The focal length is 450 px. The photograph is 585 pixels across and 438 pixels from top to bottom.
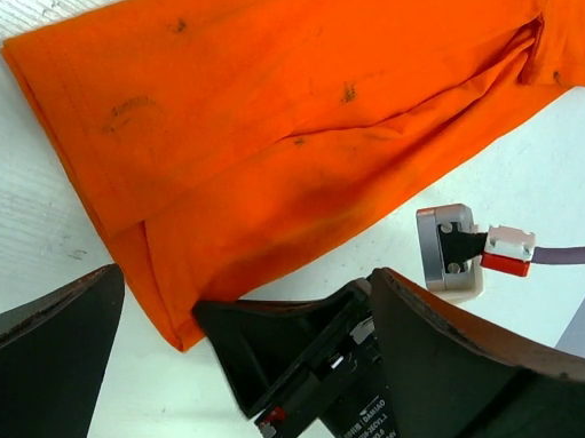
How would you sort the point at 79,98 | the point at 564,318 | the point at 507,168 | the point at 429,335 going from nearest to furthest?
the point at 429,335 → the point at 79,98 → the point at 507,168 → the point at 564,318

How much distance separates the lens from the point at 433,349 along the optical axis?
9.6 centimetres

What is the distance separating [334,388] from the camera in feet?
0.739

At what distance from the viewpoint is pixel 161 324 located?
0.923 ft

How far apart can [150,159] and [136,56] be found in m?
0.053

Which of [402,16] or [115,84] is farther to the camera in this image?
[402,16]

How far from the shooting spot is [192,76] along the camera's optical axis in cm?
23.6

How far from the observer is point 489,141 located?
1.377ft

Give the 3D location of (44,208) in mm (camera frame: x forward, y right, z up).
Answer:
(218, -125, 5)

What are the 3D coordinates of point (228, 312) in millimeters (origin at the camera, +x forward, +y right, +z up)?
(275, -40, -58)

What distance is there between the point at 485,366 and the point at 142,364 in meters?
0.261

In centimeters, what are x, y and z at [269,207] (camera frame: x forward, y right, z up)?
(30.2, -1.6, 0.8)

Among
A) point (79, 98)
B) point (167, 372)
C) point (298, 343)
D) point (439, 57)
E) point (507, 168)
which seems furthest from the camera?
point (507, 168)

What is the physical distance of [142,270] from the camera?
10.27 inches

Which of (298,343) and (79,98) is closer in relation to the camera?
(79,98)

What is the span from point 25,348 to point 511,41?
1.399ft

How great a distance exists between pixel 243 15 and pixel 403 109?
6.11 inches

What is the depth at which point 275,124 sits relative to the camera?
27.8 centimetres

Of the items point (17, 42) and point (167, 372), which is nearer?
point (17, 42)

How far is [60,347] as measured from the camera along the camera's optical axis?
0.099 meters

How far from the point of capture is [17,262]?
220 millimetres

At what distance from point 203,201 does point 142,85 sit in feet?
0.252
